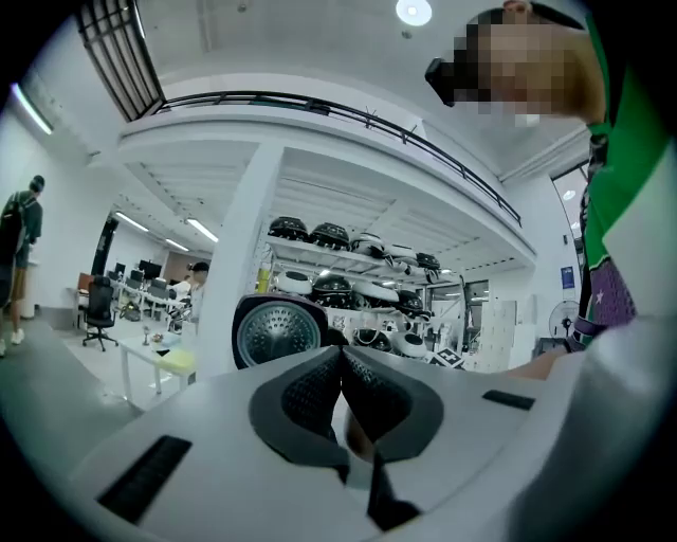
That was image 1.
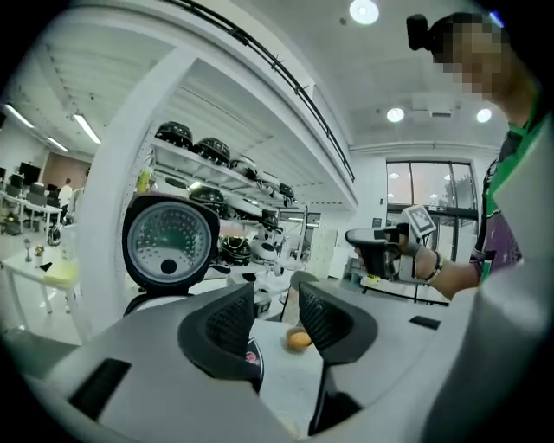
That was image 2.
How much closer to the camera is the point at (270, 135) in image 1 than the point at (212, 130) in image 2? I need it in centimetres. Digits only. 79
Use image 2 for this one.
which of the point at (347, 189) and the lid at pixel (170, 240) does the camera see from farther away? point at (347, 189)
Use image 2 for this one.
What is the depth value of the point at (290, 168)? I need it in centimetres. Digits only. 295
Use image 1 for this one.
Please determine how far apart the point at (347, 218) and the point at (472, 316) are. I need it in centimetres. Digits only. 494
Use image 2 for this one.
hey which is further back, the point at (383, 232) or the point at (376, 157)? point at (376, 157)
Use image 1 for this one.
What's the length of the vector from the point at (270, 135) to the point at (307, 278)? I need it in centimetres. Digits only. 130
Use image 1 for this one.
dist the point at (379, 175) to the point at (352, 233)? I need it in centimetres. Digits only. 186
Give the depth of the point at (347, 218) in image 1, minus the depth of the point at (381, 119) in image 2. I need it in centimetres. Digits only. -64
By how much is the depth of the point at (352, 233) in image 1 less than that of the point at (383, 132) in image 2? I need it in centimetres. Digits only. 62
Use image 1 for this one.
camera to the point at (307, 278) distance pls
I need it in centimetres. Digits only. 122
